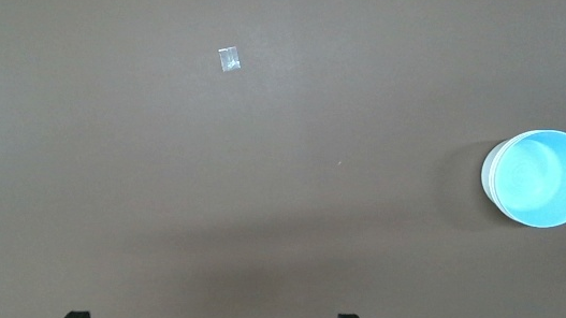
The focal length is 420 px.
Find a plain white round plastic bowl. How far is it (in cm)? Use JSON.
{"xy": [533, 170], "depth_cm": 55.2}
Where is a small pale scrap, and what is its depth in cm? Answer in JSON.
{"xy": [228, 55], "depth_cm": 56.4}
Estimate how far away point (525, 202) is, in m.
0.556
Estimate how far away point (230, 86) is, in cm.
56.8
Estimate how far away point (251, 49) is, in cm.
56.2
